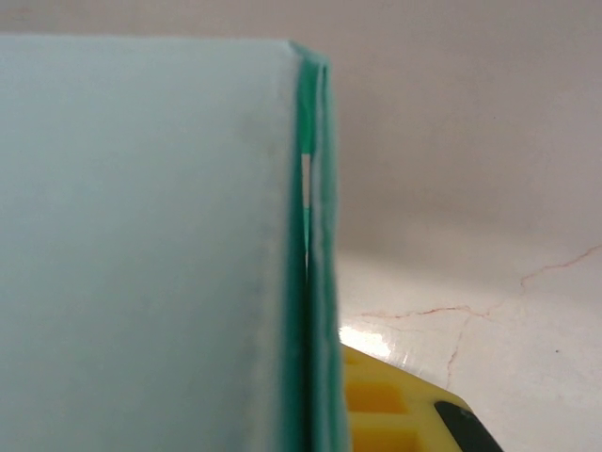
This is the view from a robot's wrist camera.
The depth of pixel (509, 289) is 12.3 centimeters.
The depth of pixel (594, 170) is 11.2 centimeters.
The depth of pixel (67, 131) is 12.5 centimeters.
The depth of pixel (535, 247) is 11.9 centimeters.
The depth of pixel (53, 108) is 12.5 centimeters.
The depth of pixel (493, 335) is 12.8 centimeters.
